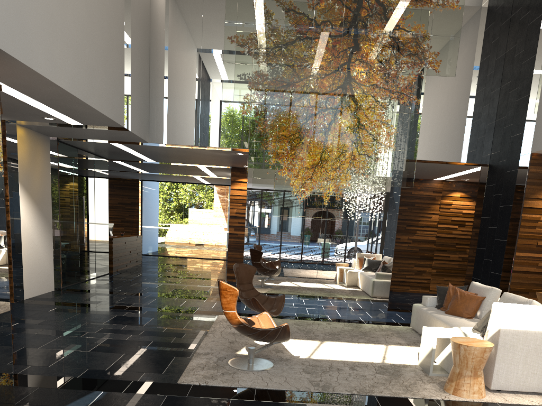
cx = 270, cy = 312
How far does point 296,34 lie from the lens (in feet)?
23.0

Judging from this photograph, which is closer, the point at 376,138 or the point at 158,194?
the point at 376,138

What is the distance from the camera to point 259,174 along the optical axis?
741 cm

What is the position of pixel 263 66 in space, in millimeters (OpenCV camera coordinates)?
(-119, -3830, 7093)

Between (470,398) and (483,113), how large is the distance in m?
6.03

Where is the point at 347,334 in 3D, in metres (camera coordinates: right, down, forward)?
(1.10, 0.32, 6.58)

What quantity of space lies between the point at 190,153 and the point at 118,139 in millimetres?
1622

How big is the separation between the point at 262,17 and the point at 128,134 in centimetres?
274

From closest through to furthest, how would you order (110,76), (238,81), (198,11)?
(110,76) → (238,81) → (198,11)

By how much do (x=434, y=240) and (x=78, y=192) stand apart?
835 centimetres

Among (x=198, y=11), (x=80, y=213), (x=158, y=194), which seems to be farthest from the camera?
(x=158, y=194)

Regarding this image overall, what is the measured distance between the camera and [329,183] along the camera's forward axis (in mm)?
7424

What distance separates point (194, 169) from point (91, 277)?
13.5 feet

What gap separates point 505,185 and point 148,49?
6476 millimetres

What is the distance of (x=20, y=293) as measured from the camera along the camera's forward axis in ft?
24.9

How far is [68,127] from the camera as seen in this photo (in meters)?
7.18

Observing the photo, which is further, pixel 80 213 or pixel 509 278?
pixel 80 213

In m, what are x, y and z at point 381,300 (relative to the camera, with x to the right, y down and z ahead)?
(2.11, -0.24, 8.72)

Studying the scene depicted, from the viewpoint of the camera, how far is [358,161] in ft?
24.1

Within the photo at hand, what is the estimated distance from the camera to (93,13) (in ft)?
18.2

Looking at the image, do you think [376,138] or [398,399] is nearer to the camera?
[398,399]

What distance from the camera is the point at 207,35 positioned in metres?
7.86

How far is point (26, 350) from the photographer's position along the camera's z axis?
497cm
